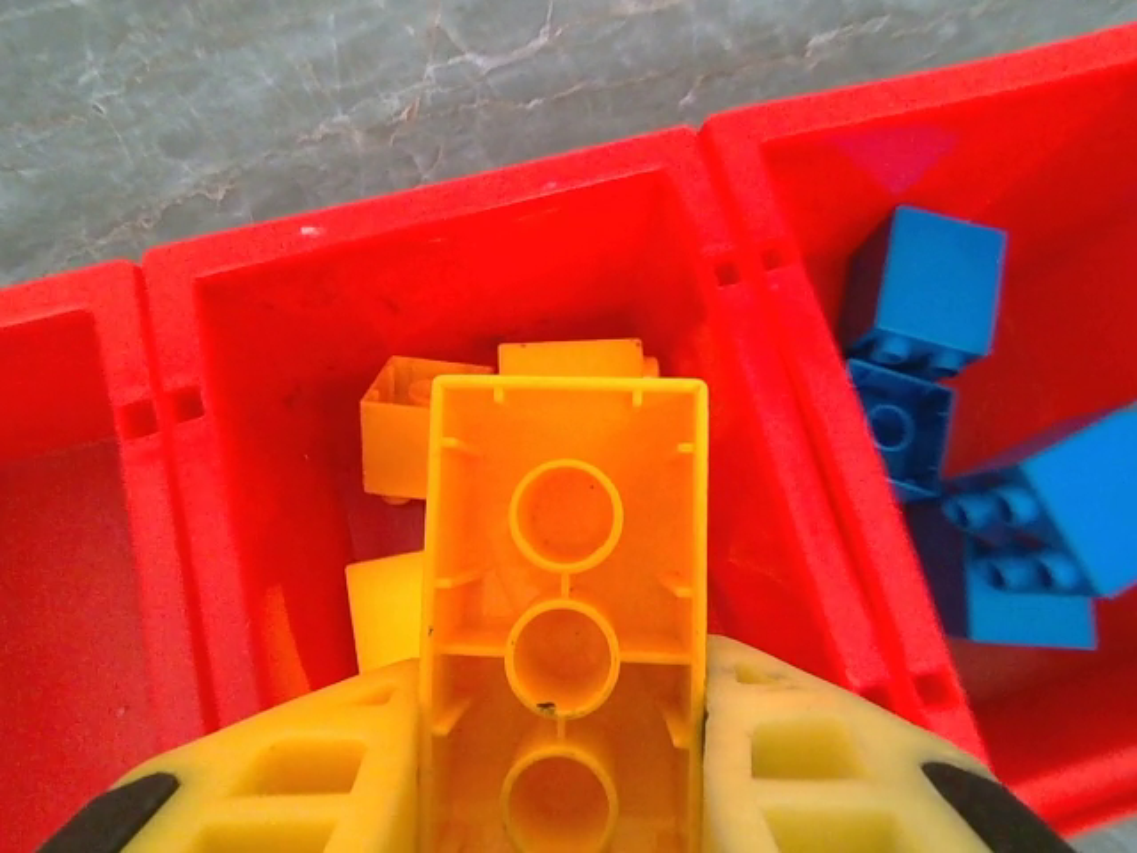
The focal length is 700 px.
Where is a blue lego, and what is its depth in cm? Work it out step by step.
Location: (926, 276)
Opposite edges: (907, 372), (939, 216)
Size in the image = √((939 − 907)² + (372 − 216)²) = 159 px
Physical size ≈ 4.4 cm
Distance = focal length × physical size / size in the image = 700 × 4.4 / 159 = 19.4 cm
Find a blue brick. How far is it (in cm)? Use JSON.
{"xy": [1052, 510], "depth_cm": 14.7}
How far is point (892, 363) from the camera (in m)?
0.197
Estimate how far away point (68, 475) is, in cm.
20.6
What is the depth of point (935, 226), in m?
0.195
